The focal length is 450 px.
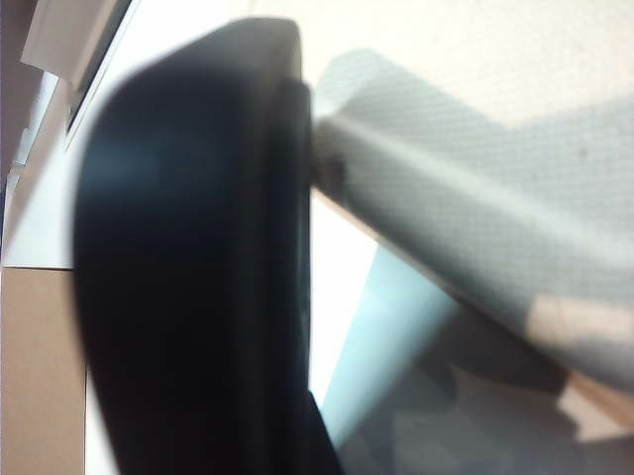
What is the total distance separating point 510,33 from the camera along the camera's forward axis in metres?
0.123

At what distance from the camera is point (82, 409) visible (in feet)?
1.205

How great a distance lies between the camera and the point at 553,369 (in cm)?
10.8

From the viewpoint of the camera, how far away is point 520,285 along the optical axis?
0.367 ft

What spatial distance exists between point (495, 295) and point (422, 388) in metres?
0.037

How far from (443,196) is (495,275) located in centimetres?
2.8

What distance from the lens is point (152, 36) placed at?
35.1cm

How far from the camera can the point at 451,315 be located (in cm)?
12.8

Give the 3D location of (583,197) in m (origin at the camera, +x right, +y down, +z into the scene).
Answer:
(0.060, -0.009, 0.103)

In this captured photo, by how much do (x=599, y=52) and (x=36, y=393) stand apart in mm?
414

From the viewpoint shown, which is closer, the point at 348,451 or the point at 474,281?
the point at 474,281

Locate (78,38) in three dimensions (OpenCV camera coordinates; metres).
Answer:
(-0.281, -0.228, 0.521)

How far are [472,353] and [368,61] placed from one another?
0.107 m

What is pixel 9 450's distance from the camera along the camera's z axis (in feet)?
1.073

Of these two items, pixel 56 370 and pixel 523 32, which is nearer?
pixel 523 32

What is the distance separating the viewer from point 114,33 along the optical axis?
0.439 meters
